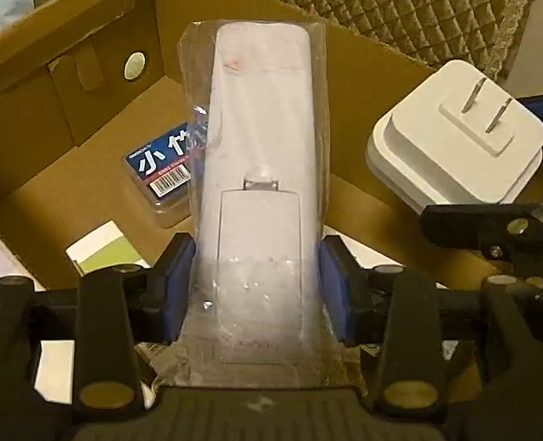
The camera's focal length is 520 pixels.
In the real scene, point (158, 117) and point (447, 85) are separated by 10.8 inches, point to point.
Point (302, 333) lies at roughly 5.7 inches from the camera.
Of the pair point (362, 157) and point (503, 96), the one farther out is point (362, 157).
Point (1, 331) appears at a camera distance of 3.1 inches.
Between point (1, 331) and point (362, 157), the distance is 11.8 inches.
